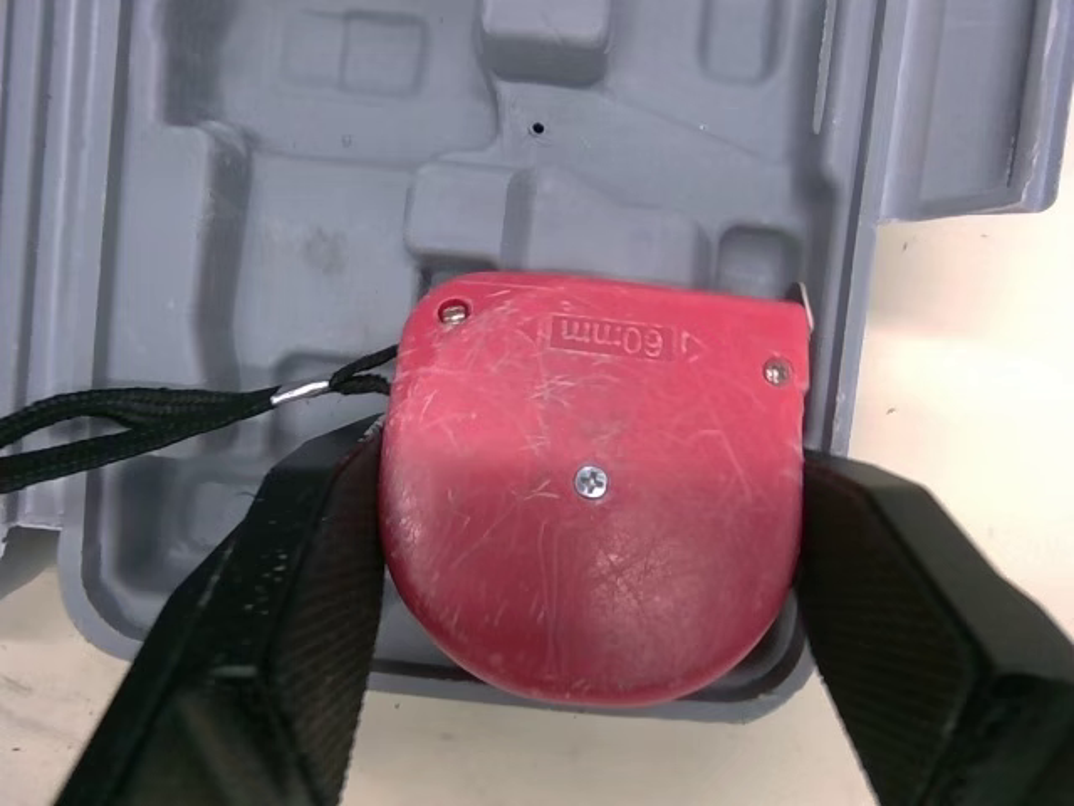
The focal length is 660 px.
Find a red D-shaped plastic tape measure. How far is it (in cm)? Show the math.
Location: (591, 474)
Edges: (574, 702), (608, 283)
Apparent size = √((608 − 574)² + (702 − 283)²) = 420 px
Actual size ≈ 5.6 cm
Distance = focal length × actual size ÷ apparent size = 660 × 5.6 ÷ 420 = 8.8 cm
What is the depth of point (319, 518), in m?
0.07
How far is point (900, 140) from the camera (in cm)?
9.6
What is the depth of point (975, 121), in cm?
9.0
